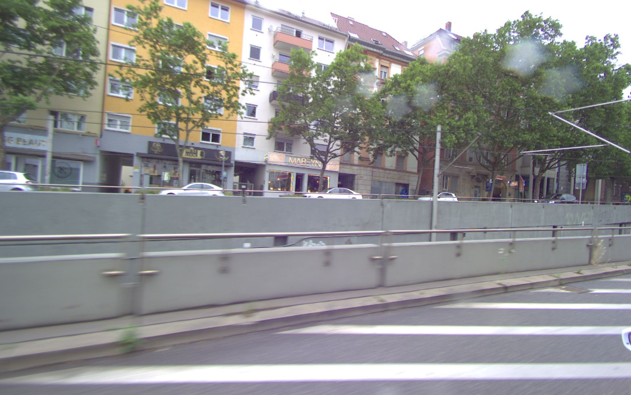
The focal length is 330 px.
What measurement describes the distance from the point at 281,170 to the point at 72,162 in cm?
1929

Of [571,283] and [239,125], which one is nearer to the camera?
[571,283]

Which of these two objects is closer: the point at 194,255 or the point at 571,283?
the point at 571,283

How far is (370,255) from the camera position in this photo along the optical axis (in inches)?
200

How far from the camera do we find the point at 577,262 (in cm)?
787

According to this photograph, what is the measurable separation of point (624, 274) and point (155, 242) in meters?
13.1

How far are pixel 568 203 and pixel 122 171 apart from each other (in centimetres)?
5128

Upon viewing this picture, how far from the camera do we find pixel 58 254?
32.9 ft

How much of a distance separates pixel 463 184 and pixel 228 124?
3113 cm

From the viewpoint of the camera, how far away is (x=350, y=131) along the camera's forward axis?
31285 millimetres

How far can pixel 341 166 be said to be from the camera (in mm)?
36387

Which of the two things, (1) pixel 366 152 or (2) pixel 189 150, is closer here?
(2) pixel 189 150

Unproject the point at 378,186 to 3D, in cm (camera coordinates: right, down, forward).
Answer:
(730, -125, 3826)

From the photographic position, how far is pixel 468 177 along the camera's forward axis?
4419 cm

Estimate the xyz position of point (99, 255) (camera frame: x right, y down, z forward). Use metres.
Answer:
(-6.85, 1.78, 10.48)

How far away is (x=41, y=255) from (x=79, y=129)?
68.9ft

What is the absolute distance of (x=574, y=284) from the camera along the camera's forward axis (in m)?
6.44

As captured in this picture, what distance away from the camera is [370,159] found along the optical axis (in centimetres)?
3804

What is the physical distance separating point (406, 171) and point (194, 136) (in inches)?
954

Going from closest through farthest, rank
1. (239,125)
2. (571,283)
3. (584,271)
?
(571,283) → (584,271) → (239,125)

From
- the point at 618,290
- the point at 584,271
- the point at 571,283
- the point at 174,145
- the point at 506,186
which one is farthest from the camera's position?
the point at 506,186

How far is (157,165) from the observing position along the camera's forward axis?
107 ft

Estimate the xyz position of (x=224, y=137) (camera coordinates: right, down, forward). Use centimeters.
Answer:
(-858, -540, 3107)
